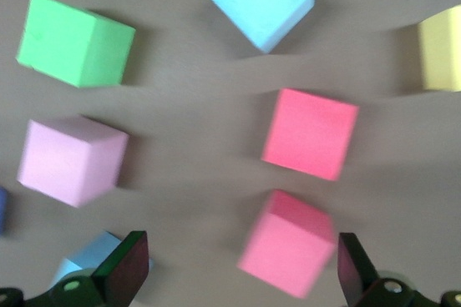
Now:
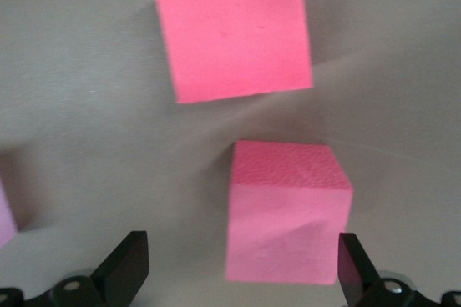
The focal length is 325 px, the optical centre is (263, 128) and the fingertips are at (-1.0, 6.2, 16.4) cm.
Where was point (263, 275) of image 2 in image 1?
[265, 275]
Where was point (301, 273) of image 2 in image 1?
[288, 282]
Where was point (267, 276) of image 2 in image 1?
[267, 277]
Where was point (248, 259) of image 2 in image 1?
[259, 261]
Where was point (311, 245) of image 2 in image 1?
[300, 267]
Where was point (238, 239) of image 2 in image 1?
[258, 246]
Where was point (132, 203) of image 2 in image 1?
[193, 199]
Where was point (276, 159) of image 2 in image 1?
[297, 210]
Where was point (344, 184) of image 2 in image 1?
[332, 240]
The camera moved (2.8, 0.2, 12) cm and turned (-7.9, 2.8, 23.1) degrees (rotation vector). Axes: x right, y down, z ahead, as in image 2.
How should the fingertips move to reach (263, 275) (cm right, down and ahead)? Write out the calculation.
Match in image 1: (265, 275)
Lens distortion: small
Without the rotation = (265, 275) rotated by (7.9, -2.8, -23.1) degrees = (296, 216)
Disparity in y = 216 - 275 = -59 px
Pixels from centre = 216 - 128 = 88 px
Depth = (focal length · move down - pixels from centre · move ahead) / disparity = (325 · 0.2 - 88 · 12) / (-59) = (65 - 1056) / (-59) = -991 / (-59) = 16.8 cm
Right of the camera = (x - centre x) · depth / focal length = (263 - 263) · 16.8 / 325 = 0.0 cm
Down from the camera = (y - centre y) · depth / focal length = (275 - 128) · 16.8 / 325 = 7.6 cm
Offset = (right, down, depth) - fingertips = (0.0, 7.6, 16.8) - (-1.0, 6.2, 16.4) = (1.0, 1.4, 0.4) cm
Between the fingers? maybe
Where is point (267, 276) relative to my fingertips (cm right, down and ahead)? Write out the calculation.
Match in image 1: (267, 277)
Lens distortion: small
Without the rotation = (267, 277) rotated by (7.9, -2.8, -23.1) degrees = (298, 217)
Disparity in y = 217 - 276 = -59 px
Pixels from centre = 217 - 128 = 89 px
Depth = (focal length · move down - pixels from centre · move ahead) / disparity = (325 · 0.2 - 89 · 12) / (-59) = (65 - 1068) / (-59) = -1003 / (-59) = 17.0 cm
Right of the camera = (x - centre x) · depth / focal length = (267 - 263) · 17.0 / 325 = 0.2 cm
Down from the camera = (y - centre y) · depth / focal length = (276 - 128) · 17.0 / 325 = 7.7 cm
Offset = (right, down, depth) - fingertips = (0.2, 7.7, 17.0) - (-1.0, 6.2, 16.4) = (1.2, 1.5, 0.6) cm
Between the fingers? maybe
